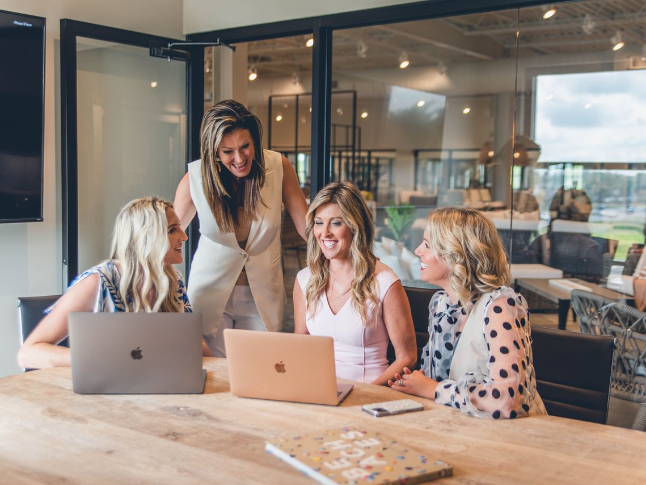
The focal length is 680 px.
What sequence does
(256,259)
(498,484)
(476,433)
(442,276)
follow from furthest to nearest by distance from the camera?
1. (256,259)
2. (442,276)
3. (476,433)
4. (498,484)

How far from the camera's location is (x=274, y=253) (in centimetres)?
317

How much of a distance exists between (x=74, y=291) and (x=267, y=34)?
2.35 metres

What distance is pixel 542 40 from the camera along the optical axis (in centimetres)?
423

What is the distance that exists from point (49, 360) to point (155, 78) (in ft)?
8.25

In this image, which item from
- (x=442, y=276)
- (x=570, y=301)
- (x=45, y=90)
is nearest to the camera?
(x=442, y=276)

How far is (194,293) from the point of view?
10.1ft

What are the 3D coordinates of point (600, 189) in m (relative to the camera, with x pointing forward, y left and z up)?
(4.30, -1.76, 0.34)

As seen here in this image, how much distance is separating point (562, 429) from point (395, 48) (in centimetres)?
333

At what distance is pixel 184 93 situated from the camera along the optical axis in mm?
4474

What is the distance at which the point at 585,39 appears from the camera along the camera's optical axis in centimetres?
425

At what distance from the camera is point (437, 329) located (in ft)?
7.52

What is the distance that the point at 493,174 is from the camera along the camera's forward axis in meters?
5.13

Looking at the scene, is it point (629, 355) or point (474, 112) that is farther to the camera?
point (474, 112)

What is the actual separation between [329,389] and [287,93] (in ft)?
11.2

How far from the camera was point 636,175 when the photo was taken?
414 cm

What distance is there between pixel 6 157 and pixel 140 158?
96 centimetres

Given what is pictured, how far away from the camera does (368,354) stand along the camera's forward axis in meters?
2.51

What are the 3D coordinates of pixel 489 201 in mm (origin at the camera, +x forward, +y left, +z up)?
(4927, -1214, 295)

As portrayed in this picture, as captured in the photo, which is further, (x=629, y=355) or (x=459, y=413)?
(x=629, y=355)

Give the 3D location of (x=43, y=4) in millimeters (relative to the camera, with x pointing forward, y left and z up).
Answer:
(3622, 1501, 1280)

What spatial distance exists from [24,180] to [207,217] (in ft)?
3.84

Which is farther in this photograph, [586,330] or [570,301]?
[570,301]
